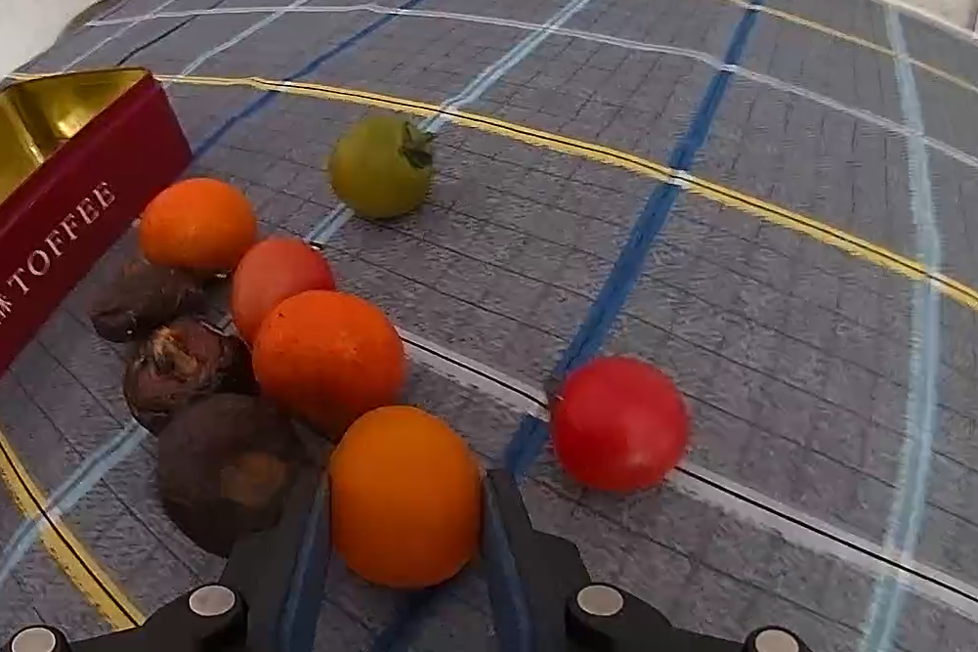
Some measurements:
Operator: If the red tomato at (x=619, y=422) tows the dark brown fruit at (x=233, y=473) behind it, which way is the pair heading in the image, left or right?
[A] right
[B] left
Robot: A
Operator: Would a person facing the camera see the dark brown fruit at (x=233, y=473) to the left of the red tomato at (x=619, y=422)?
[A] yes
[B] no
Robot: B
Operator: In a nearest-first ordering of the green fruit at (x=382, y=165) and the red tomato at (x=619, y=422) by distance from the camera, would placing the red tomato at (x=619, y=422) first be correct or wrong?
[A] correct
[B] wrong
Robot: A
